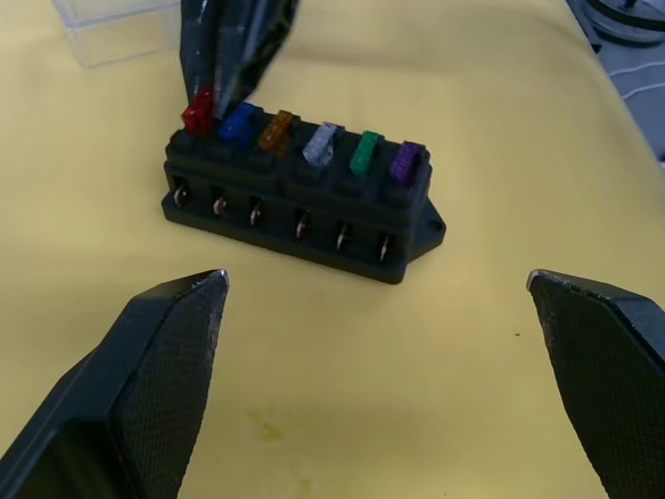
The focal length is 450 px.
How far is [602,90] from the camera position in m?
0.248

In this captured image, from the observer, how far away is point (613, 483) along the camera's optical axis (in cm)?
7.1

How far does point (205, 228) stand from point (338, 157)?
59mm

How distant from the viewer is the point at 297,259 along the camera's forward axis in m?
0.177

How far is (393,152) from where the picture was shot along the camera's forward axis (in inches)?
6.33

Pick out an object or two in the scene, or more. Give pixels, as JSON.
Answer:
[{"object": "clear cover", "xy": [118, 24]}]

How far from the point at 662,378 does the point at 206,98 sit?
154 millimetres

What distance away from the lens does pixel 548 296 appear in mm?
94

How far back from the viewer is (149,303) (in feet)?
0.239

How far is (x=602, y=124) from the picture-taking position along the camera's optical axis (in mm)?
231

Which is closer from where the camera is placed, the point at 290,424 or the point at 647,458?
the point at 647,458

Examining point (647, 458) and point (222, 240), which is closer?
point (647, 458)

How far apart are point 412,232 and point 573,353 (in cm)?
7.8

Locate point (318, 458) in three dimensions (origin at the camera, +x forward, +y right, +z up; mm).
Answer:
(130, -4, -61)

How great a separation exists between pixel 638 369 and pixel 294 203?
0.115 metres

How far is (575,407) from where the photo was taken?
82 mm

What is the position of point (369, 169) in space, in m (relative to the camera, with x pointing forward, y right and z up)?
(0.157, 0.013, 0.029)

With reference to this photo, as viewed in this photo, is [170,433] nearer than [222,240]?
Yes
